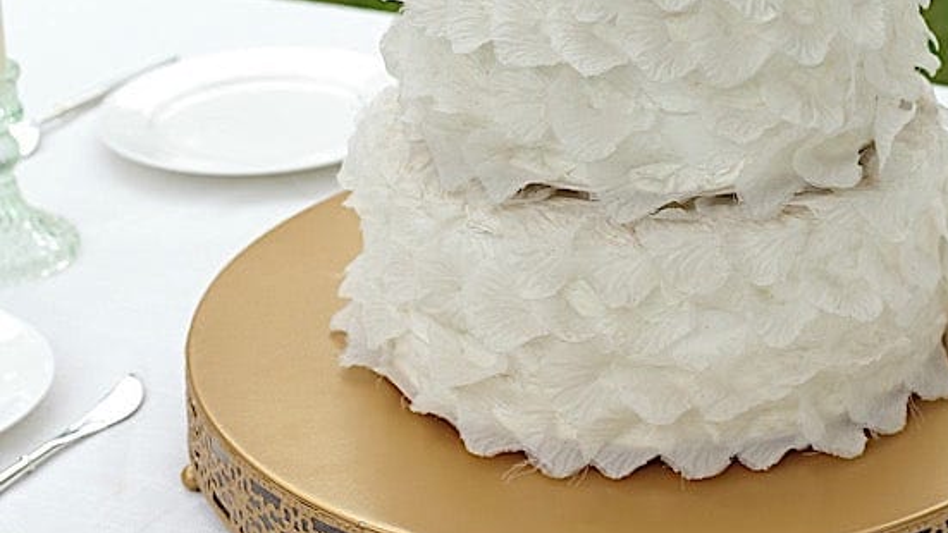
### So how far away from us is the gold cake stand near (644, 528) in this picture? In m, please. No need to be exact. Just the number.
1.27

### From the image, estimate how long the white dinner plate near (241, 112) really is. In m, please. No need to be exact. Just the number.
0.14

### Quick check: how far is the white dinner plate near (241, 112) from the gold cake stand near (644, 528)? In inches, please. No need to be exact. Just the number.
20

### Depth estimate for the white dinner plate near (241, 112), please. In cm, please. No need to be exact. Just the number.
169

